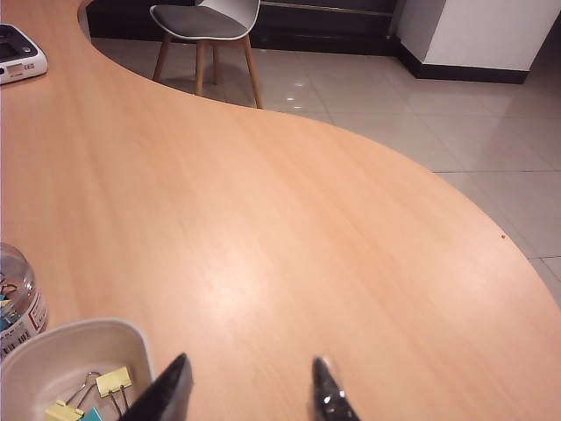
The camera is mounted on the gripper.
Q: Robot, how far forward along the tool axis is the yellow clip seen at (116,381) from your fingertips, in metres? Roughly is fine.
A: 0.15 metres
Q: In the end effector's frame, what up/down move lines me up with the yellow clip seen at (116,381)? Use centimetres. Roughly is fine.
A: down by 22 centimetres
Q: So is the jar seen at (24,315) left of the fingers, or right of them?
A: left
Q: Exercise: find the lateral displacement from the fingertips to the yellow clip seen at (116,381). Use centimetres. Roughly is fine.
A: left by 14 centimetres
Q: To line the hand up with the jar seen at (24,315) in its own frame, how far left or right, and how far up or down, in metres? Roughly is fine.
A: left by 0.22 metres, then down by 0.18 metres
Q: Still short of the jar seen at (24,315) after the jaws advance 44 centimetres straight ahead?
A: no
